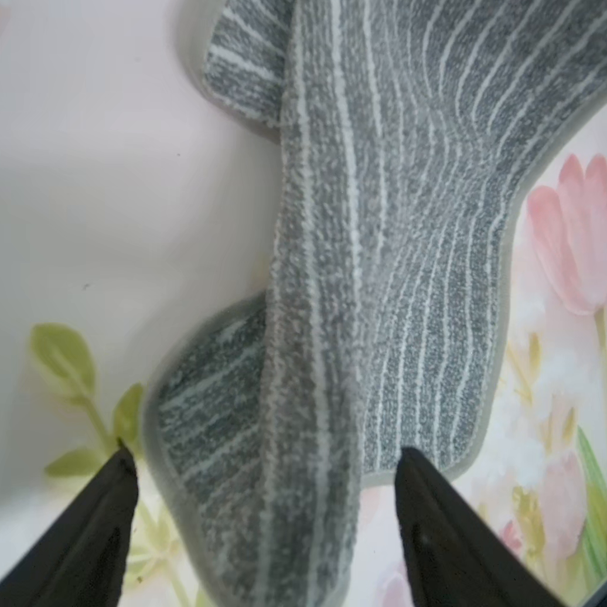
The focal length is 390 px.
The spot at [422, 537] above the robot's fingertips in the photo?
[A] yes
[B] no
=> B
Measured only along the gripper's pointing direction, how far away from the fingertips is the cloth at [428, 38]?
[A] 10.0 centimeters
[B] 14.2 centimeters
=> A
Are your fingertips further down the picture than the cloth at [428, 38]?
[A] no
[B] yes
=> B
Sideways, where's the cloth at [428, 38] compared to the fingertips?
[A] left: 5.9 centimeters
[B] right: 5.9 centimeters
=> B
